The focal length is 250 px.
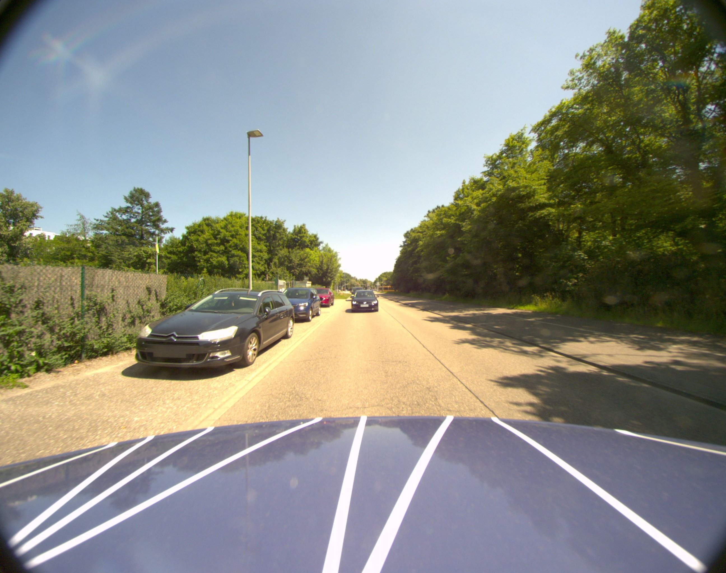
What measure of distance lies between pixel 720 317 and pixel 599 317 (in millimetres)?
3289

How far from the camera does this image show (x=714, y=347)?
5.90 metres

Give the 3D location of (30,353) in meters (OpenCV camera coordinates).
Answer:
(-5.24, 1.01, 4.00)

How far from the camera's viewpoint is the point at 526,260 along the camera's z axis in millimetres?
22946

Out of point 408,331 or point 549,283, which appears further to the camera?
point 549,283

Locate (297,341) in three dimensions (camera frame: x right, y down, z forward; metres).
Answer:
(-2.14, 1.67, 8.17)

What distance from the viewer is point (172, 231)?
4773cm

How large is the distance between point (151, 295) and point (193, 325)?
2.55 meters

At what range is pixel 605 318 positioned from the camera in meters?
9.97

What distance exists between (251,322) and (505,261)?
79.7 feet

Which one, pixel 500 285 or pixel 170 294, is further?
pixel 500 285

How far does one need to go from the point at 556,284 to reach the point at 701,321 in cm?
913

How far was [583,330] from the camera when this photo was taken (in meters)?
8.80

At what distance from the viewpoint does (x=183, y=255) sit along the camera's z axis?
128ft

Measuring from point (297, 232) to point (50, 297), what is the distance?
46098mm

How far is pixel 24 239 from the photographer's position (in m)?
50.4

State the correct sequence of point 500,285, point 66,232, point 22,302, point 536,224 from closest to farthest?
1. point 22,302
2. point 536,224
3. point 500,285
4. point 66,232

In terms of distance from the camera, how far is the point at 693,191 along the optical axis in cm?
983

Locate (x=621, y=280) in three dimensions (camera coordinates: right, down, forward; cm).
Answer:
(1148, -39, 1136)

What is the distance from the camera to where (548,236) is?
18.2 m

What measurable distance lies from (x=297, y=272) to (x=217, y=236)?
1264 centimetres

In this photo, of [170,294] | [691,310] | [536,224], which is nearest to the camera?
[170,294]

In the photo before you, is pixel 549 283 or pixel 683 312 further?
pixel 549 283
